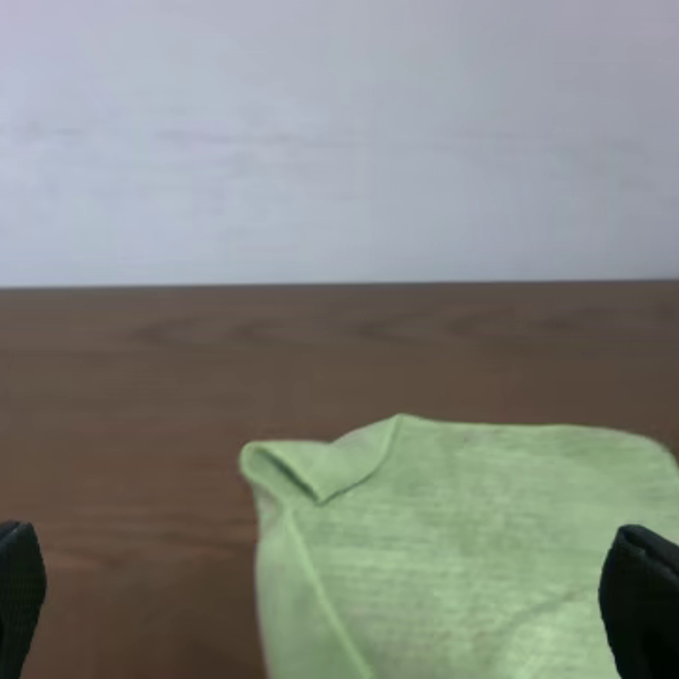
How much reach is still needed along the approach axis to get level with the cloth near [440, 521] (mm)? Answer: roughly 214 mm
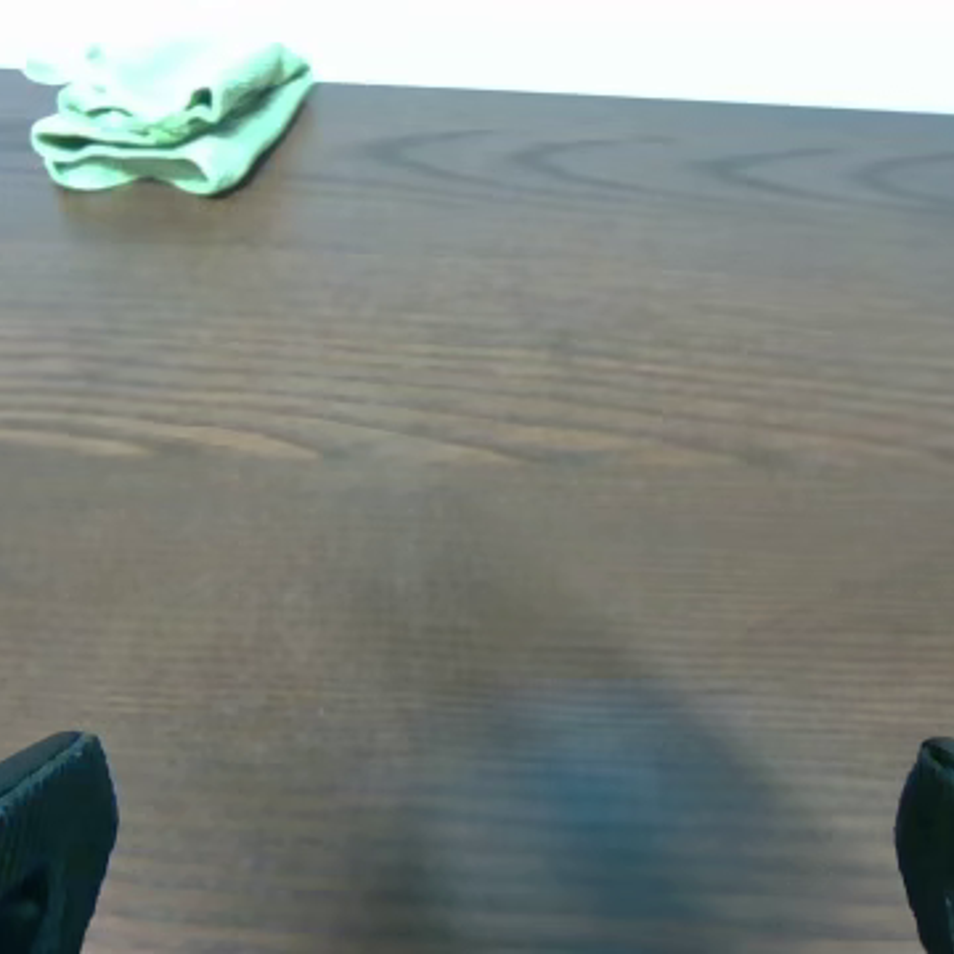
How much reach is still needed along the approach axis to get level with the cloth near [178, 107] (mm)? Answer: roughly 396 mm
